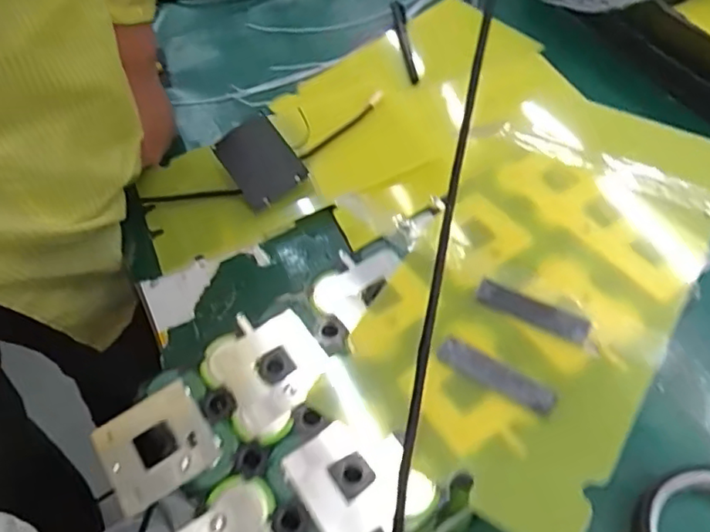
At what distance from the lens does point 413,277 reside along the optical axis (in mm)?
338

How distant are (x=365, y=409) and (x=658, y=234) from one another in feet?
0.637

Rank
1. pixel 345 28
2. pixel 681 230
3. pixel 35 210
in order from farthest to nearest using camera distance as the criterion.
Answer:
pixel 345 28 → pixel 35 210 → pixel 681 230

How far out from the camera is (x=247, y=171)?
540 mm

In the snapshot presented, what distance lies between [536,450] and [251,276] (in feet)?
0.978

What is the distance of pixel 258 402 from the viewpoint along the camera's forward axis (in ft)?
0.990

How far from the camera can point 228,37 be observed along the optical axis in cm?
70.8

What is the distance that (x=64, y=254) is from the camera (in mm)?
471

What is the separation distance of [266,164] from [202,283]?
12.1cm

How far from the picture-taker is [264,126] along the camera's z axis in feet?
1.778

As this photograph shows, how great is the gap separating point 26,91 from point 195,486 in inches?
10.75

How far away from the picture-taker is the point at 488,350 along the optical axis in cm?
31.2

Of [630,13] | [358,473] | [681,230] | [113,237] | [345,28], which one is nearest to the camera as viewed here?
[358,473]

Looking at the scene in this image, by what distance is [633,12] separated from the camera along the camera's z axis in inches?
23.37

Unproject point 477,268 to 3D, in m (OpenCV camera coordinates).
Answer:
(0.069, 0.002, 0.339)

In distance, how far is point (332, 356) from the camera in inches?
12.32

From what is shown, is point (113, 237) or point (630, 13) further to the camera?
point (630, 13)

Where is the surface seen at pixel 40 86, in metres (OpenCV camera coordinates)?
(-0.205, -0.117, 0.386)

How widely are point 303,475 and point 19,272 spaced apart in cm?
29.6

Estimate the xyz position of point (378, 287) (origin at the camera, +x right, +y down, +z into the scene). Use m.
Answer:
(0.013, 0.012, 0.336)

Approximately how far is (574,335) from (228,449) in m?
0.183

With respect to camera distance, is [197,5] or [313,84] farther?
[197,5]

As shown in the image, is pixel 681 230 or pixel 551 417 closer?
pixel 551 417
